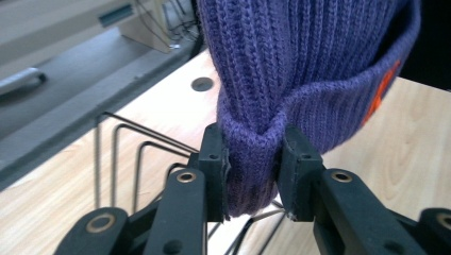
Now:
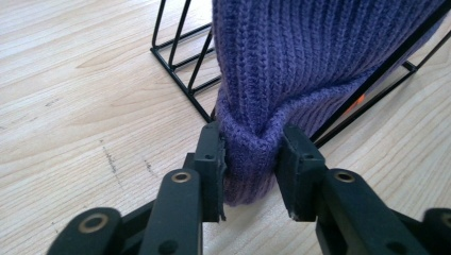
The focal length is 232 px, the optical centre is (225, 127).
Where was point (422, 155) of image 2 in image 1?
out of view
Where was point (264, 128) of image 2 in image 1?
moved
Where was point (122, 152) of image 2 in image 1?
out of view
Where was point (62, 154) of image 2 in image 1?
out of view
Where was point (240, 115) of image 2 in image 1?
moved
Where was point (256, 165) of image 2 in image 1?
on the gripper
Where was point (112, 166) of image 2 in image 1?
out of view
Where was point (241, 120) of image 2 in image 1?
moved
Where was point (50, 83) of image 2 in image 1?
out of view
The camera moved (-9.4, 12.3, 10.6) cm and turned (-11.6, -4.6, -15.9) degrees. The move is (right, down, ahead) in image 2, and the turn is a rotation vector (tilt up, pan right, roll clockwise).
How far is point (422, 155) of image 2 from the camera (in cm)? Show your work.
Match in image 1: out of view, so can't triangulate
Depth by eye ≈ 17.4 cm
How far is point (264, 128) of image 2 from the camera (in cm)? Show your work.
Match in image 1: it moved, so can't triangulate
Depth by eye ≈ 8.4 cm
